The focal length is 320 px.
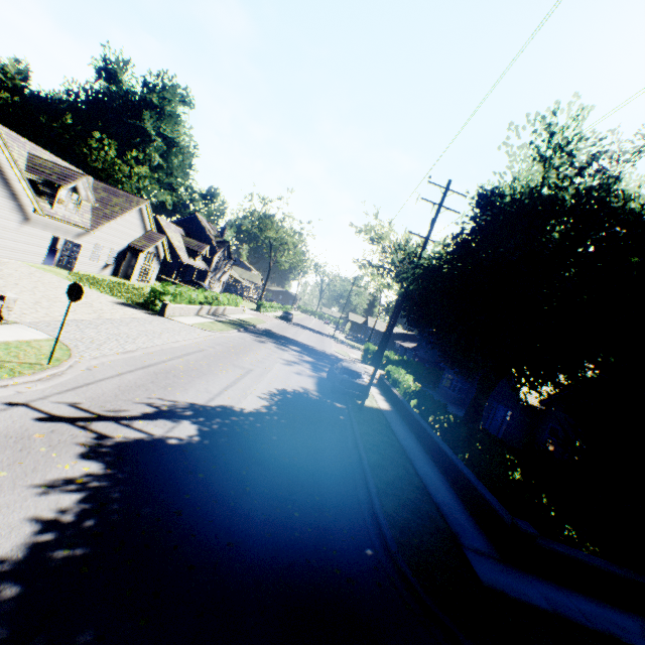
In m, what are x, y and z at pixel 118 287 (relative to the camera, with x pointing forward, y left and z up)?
(24.34, 15.41, 2.62)

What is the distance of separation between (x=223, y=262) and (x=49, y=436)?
53685 millimetres

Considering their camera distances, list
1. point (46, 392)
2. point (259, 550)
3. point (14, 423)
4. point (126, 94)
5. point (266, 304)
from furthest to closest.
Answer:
1. point (126, 94)
2. point (266, 304)
3. point (46, 392)
4. point (14, 423)
5. point (259, 550)

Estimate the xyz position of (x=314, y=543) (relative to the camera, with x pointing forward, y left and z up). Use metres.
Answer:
(5.95, 0.14, -4.08)

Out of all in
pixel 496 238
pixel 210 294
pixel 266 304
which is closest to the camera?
pixel 496 238

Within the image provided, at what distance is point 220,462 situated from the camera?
24.2 ft

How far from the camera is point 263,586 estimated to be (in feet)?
15.5

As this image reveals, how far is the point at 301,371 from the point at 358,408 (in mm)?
5554

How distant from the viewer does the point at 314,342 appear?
40.5 m

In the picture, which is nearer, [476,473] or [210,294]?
[476,473]

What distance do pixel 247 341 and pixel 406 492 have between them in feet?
55.1

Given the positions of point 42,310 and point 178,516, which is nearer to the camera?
point 178,516

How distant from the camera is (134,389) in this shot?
9.28 meters

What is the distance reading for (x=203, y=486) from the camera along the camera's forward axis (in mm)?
6344

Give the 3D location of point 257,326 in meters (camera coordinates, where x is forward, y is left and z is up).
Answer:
(34.12, 6.88, -0.37)

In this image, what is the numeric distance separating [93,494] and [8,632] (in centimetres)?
209

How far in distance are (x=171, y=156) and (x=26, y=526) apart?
81.4 meters

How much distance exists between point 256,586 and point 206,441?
3945 mm

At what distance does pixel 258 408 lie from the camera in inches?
451

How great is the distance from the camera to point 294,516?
6508mm

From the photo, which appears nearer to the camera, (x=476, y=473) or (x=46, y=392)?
(x=46, y=392)

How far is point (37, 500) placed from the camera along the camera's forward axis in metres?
4.69

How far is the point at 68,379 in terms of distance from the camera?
845 centimetres
